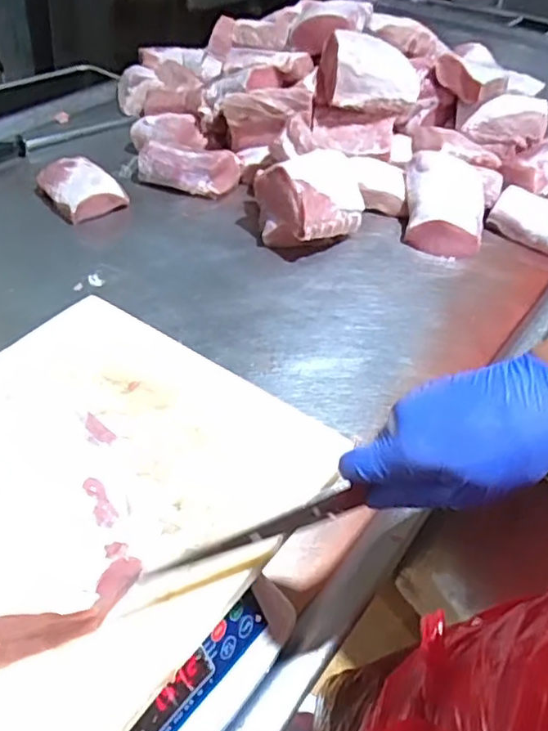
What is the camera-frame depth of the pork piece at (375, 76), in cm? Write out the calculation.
Edges: (319, 63), (420, 87)
Real size parallel to the image plane ~ 19.4 cm
Size in pixels = sqrt((420 - 319)**2 + (87 - 63)**2) = 104 px
Focal length ~ 610 px
Depth = focal length * real size / size in pixels = 610 * 19.4 / 104 = 113.8 cm
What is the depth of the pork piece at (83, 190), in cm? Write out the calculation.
Edges: (54, 161), (104, 215)
Real size parallel to the image plane ~ 13.3 cm
Size in pixels = sqrt((104 - 54)**2 + (215 - 161)**2) = 74 px
Depth = focal length * real size / size in pixels = 610 * 13.3 / 74 = 109.6 cm
